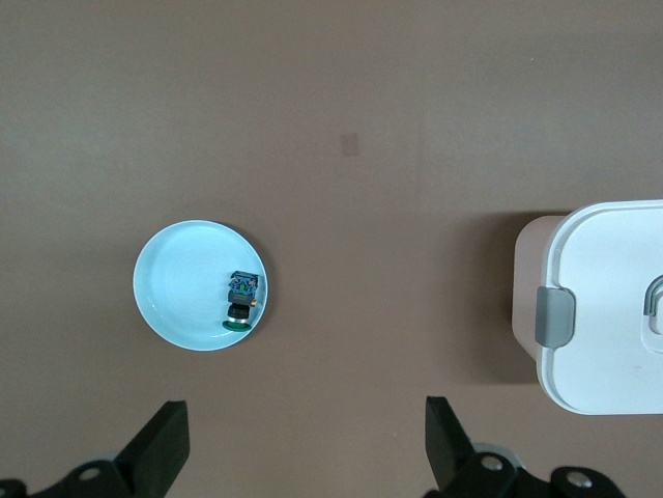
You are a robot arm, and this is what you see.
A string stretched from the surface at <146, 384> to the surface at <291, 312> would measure 24 cm.
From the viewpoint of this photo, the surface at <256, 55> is 52 cm away.
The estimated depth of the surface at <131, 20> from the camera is 51 cm.
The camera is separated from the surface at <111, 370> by 59 cm.
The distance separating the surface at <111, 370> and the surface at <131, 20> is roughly 49 cm.
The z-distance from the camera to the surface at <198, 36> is 52 cm.
